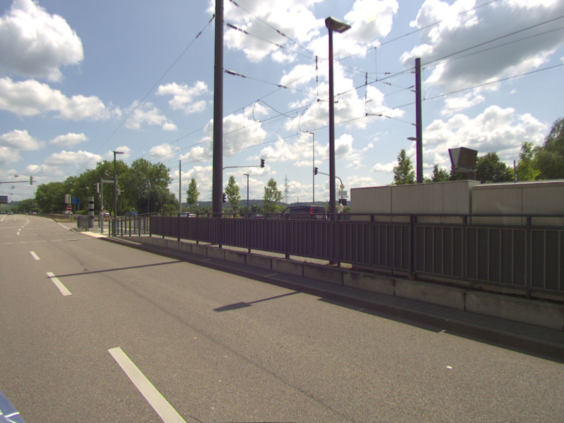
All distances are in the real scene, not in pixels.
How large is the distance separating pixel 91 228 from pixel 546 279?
30317 mm

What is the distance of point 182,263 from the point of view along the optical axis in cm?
977

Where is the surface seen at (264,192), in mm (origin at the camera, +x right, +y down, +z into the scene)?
(-2876, -3014, 57074)

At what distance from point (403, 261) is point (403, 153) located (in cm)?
3739

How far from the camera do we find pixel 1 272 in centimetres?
852

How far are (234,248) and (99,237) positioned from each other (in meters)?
15.0

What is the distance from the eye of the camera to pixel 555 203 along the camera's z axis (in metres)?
4.12

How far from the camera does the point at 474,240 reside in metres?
4.68

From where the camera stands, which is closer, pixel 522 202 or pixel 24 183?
pixel 522 202

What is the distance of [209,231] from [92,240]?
38.4ft

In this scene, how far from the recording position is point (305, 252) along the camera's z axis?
7.07 metres

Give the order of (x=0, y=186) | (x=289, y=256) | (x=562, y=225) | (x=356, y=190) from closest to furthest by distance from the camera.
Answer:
(x=562, y=225), (x=356, y=190), (x=289, y=256), (x=0, y=186)

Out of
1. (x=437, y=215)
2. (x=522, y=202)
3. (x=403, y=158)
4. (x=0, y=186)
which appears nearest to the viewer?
(x=522, y=202)

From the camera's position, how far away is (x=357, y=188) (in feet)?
20.4

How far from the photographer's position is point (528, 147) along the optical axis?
103 feet

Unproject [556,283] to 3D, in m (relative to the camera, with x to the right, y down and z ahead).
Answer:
(2.98, 0.76, 4.02)

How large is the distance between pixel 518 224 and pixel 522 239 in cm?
22

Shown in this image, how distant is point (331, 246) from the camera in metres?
6.41

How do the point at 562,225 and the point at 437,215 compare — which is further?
the point at 437,215

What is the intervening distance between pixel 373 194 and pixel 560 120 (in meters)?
60.1

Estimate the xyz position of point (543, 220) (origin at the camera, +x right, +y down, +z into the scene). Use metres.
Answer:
(2.98, 0.10, 4.20)

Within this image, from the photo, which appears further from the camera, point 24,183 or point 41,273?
point 24,183

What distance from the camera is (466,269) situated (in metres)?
4.76
